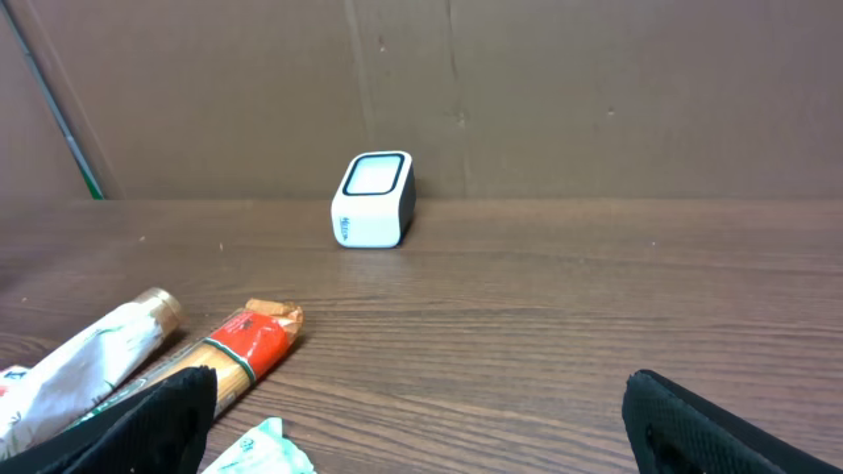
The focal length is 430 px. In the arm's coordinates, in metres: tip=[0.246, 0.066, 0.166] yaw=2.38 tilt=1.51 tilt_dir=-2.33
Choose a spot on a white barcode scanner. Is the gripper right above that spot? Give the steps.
White barcode scanner: pixel (373, 204)
Spot straight below the gripper: below the image
Error right in the image ≈ -0.074 m
Error up in the image ≈ 0.409 m
Image right, in the arm's axes = (cos(yaw), sin(yaw)) = (cos(2.38), sin(2.38)) = (-0.724, 0.690)
Image up, in the arm's axes = (-sin(yaw), cos(yaw)) = (-0.690, -0.724)
Move = error right · image right + error up · image up = -0.074 · (-0.724, 0.690) + 0.409 · (-0.690, -0.724) = (-0.229, -0.347) m
Target = tip + move = (0.246, 0.066) + (-0.229, -0.347) = (0.017, -0.281) m
Length of the move = √((-0.229)² + (-0.347)²) = 0.416 m
Lined up (within 0.02 m)? 0.416 ≥ 0.02, so no
